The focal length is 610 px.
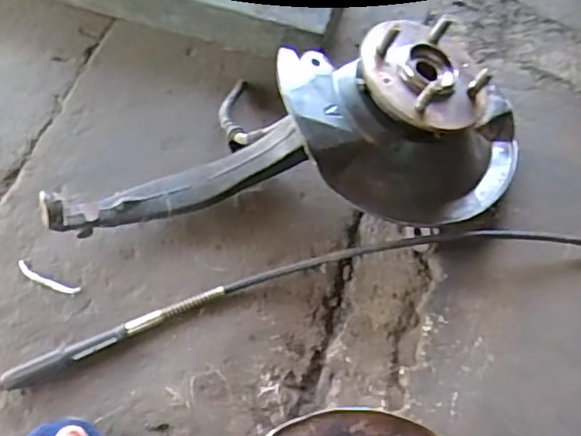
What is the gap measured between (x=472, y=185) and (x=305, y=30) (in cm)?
27.5

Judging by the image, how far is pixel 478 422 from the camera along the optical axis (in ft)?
1.85

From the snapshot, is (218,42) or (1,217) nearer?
(1,217)

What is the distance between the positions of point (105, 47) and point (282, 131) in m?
0.29

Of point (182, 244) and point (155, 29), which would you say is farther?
point (155, 29)

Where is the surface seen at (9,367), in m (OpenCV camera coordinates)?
(-0.266, 0.142, 0.574)

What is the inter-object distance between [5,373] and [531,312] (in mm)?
514

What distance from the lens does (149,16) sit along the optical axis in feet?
2.51

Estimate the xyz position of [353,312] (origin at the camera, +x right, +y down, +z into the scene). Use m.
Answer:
(0.064, 0.097, 0.618)

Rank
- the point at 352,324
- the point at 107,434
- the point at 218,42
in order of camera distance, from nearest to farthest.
the point at 107,434 < the point at 352,324 < the point at 218,42

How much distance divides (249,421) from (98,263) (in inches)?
8.78

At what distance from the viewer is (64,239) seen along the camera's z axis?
24.88 inches

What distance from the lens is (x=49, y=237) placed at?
635 mm

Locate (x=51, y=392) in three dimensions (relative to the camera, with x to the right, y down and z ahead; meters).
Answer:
(-0.224, 0.163, 0.567)

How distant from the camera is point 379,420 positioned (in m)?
0.53

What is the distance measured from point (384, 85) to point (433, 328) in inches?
9.63

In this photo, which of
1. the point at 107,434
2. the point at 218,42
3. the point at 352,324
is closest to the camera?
the point at 107,434

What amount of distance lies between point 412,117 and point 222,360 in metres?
0.30

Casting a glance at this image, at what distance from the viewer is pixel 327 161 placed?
576 mm

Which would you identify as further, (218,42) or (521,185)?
(218,42)

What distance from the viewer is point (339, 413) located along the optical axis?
1.708 feet

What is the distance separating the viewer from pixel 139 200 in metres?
0.63

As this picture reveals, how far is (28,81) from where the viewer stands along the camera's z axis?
2.378 ft
